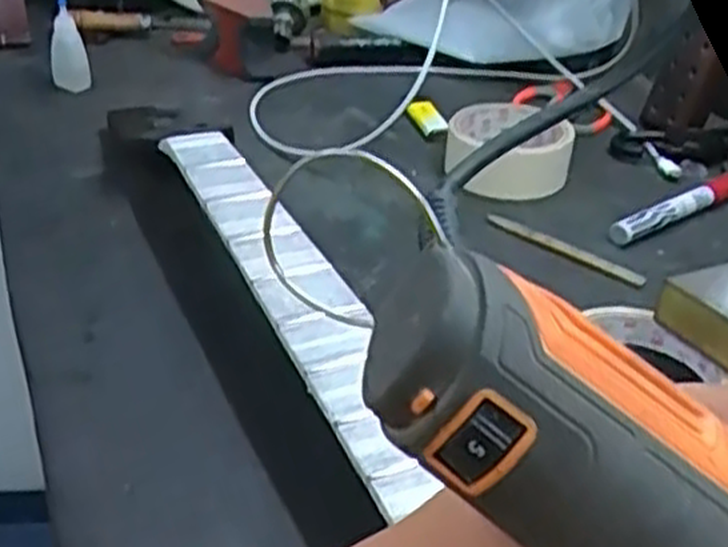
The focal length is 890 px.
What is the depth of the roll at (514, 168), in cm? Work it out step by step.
Edge pixels: (445, 150), (574, 150)
True span: about 9.6 cm
Apparent span = 574 - 445 = 129 px
Distance from the camera = focal length * true span / apparent span = 890 * 9.6 / 129 = 66.2 cm
